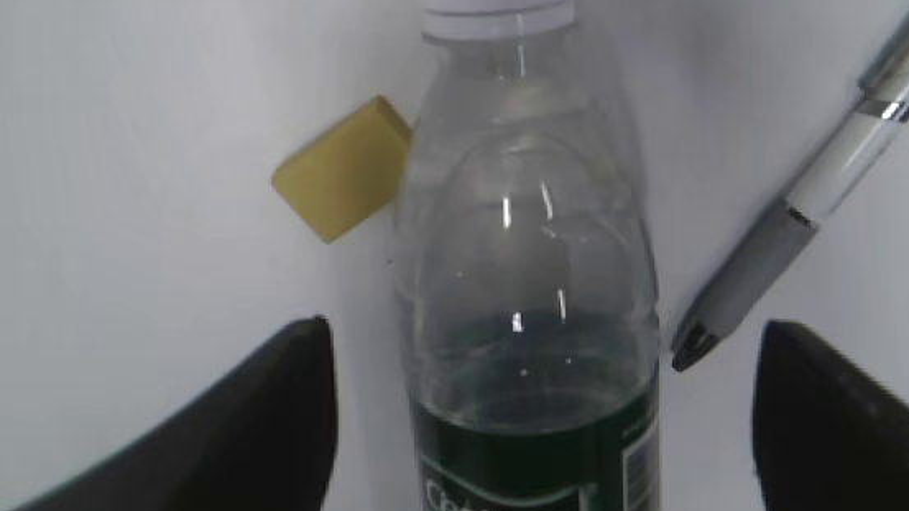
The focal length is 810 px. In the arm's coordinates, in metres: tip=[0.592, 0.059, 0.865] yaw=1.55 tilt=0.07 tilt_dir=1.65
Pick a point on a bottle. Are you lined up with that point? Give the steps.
Bottle: pixel (528, 286)
Where the gripper would land: (523, 248)
Offset right in the picture ~ 0.001 m
Offset up in the picture ~ -0.006 m
Picture right, in the arm's axes = (cos(yaw), sin(yaw)) = (cos(1.55), sin(1.55)) = (0.021, 1.000)
Picture up, in the arm's axes = (-sin(yaw), cos(yaw)) = (-1.000, 0.021)
Move = offset right * picture right + offset up * picture up = 0.001 * (0.021, 1.000) + (-0.006) * (-1.000, 0.021) = (0.006, 0.001) m
New position = tip + move = (0.592, 0.059) + (0.006, 0.001) = (0.598, 0.060) m
Distance to move = sqrt(0.006**2 + 0.001**2) = 0.006 m
Lined up (within 0.02 m)? 0.006 < 0.02, so yes
